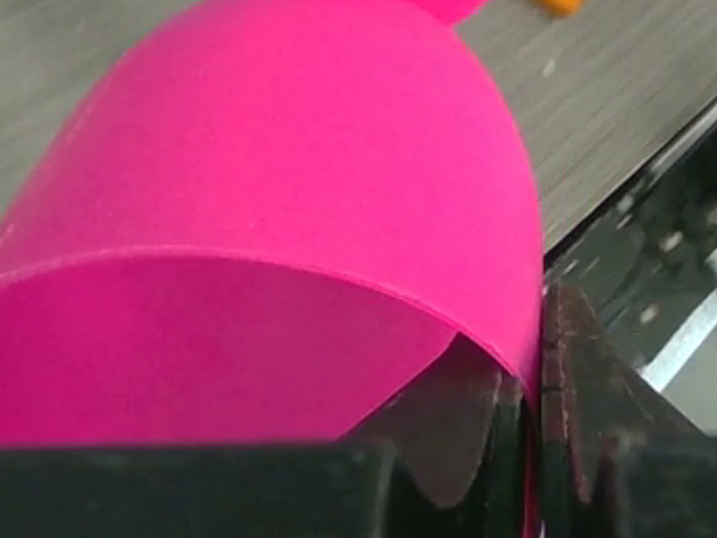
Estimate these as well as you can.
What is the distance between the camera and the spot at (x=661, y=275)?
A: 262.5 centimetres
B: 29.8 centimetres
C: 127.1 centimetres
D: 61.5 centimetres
D
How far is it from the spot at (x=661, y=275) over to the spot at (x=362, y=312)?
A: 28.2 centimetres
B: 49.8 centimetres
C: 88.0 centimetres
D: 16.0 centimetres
B
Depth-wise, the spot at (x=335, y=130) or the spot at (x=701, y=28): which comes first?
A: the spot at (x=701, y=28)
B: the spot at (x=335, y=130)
B
